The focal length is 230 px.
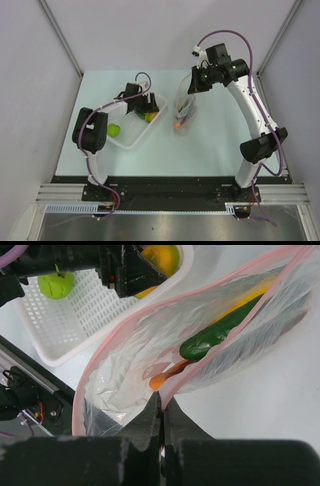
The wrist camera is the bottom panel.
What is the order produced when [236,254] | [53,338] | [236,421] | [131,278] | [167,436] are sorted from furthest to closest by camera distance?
[53,338]
[236,421]
[236,254]
[131,278]
[167,436]

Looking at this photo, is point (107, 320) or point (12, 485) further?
point (107, 320)

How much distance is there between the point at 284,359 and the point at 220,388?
12.0 cm

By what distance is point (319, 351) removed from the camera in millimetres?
352

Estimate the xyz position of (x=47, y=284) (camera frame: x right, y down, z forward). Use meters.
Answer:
(-0.222, -0.160, 0.455)

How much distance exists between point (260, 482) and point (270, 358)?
0.392 meters

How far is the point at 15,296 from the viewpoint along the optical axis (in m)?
0.285

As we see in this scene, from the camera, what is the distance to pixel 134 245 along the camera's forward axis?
0.983ft

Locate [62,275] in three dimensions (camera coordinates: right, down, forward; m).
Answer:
(-0.196, -0.182, 0.466)

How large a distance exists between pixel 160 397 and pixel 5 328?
0.676 meters

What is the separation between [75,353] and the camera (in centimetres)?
41.5

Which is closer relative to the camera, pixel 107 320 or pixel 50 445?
pixel 50 445

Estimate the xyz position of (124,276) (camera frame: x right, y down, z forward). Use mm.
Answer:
(-50, -123, 318)

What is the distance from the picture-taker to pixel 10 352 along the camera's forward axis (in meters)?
0.654

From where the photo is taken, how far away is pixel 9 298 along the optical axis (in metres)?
0.282

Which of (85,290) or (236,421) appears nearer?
(236,421)

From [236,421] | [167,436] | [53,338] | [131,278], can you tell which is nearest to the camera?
[167,436]

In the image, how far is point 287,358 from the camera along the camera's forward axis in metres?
0.371

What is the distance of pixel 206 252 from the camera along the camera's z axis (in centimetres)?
39.4

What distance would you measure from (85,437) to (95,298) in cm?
49.9

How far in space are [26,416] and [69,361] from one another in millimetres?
247

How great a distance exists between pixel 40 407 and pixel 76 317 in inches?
10.80

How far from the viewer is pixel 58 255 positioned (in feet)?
0.954
